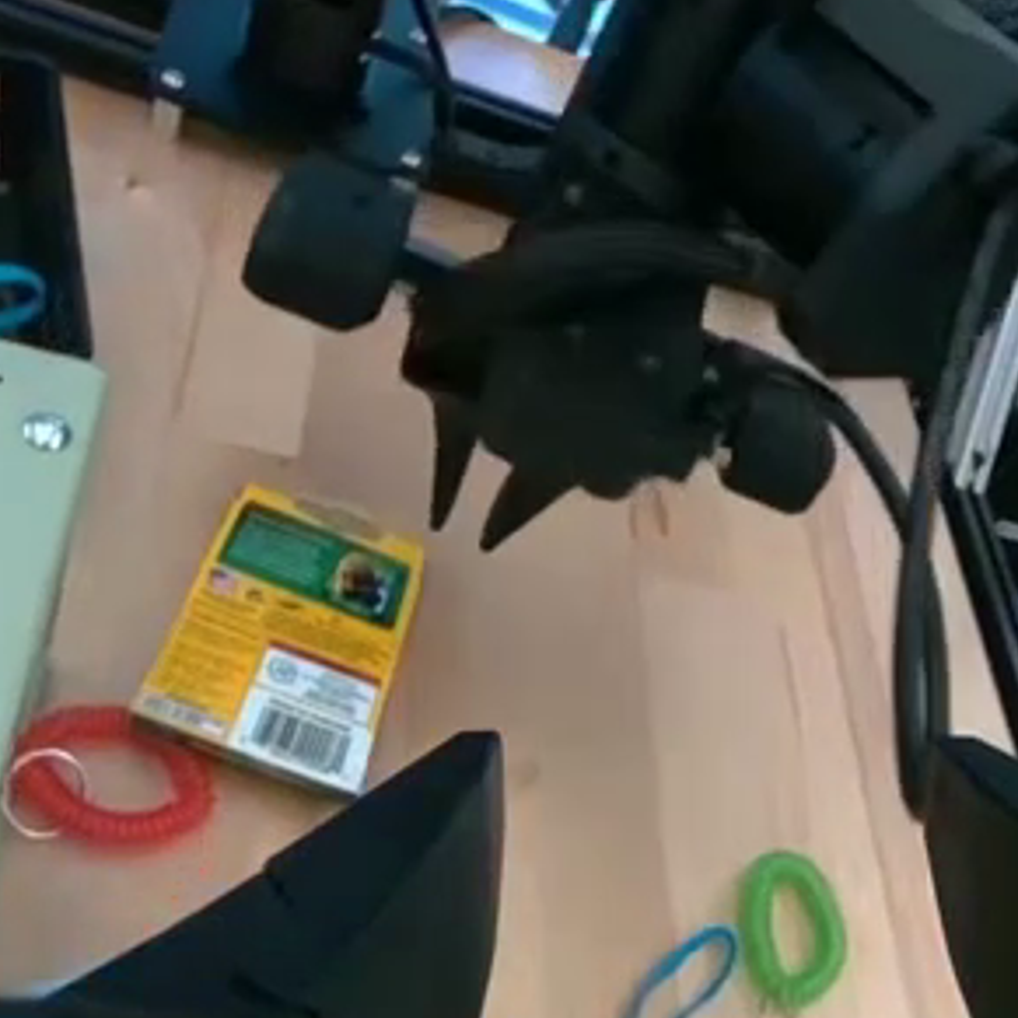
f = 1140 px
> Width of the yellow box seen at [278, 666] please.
Around 2.7 inches across.
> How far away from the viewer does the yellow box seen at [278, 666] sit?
Somewhere near 14.1 inches.
